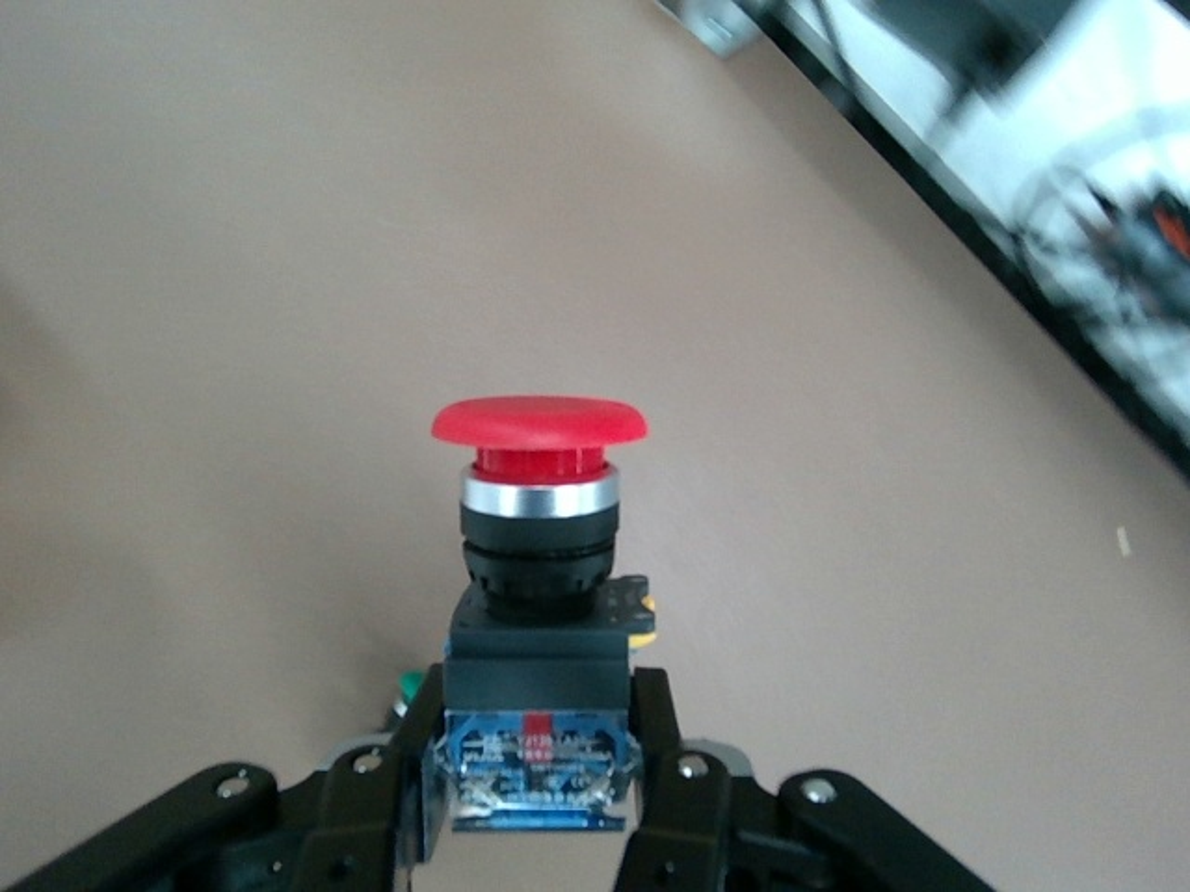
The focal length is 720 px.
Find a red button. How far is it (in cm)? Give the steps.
Pixel: (540, 441)
Edges: (441, 440), (638, 440)
Size in the image = 638 - 441 = 197 px
True size ≈ 3.7 cm
Depth = focal length * true size / size in the image = 720 * 3.7 / 197 = 13.5 cm
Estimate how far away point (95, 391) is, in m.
0.414
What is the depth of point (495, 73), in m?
0.453
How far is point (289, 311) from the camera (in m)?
0.426
